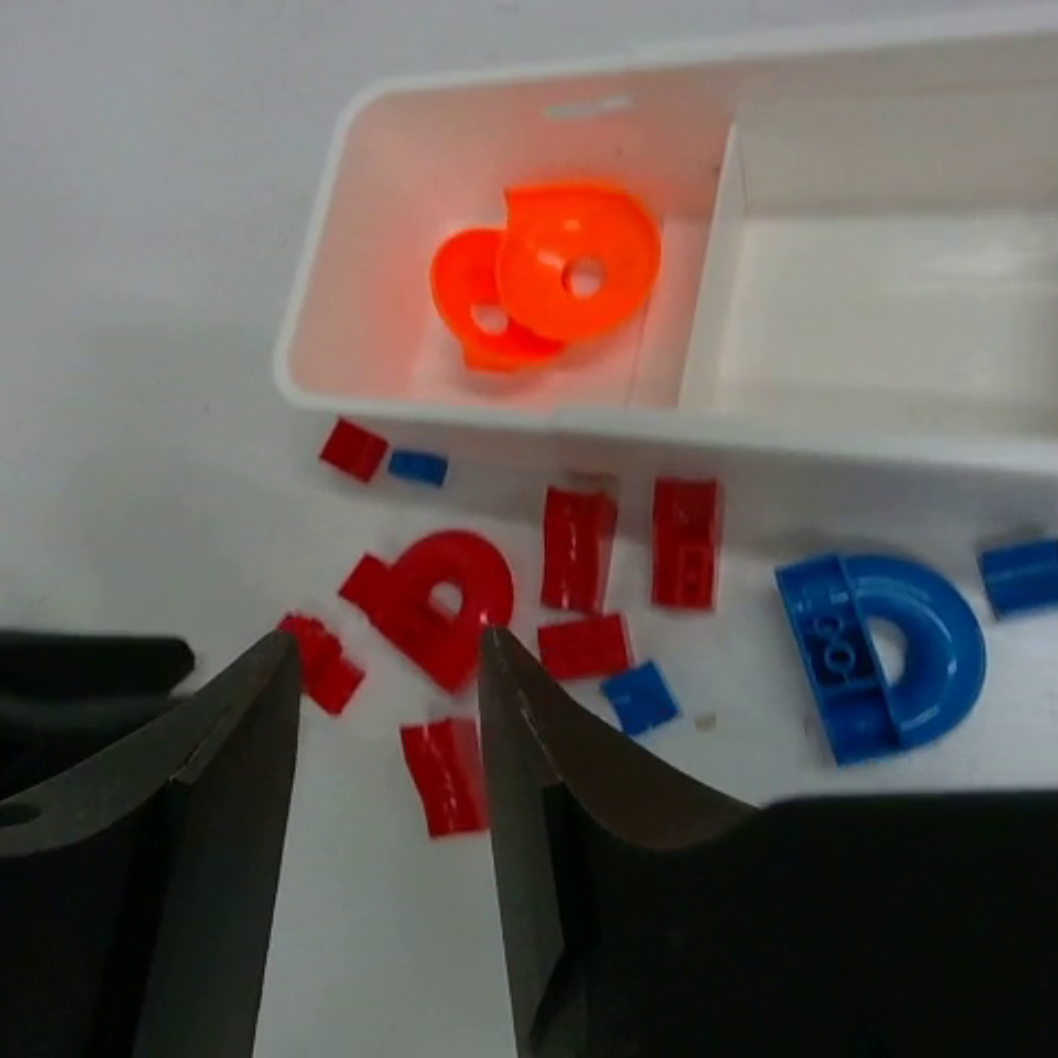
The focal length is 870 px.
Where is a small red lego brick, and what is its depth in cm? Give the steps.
Location: (583, 649)
Edges: (580, 621), (587, 675)
Apparent size = √((587 - 580)² + (675 - 621)²) = 54 px
Actual size ≈ 1.5 cm
Distance from the camera = focal length · actual size / apparent size = 870 · 1.5 / 54 = 24.2 cm
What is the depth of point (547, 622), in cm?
25.0
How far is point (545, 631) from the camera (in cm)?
24.0
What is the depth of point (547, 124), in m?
0.238
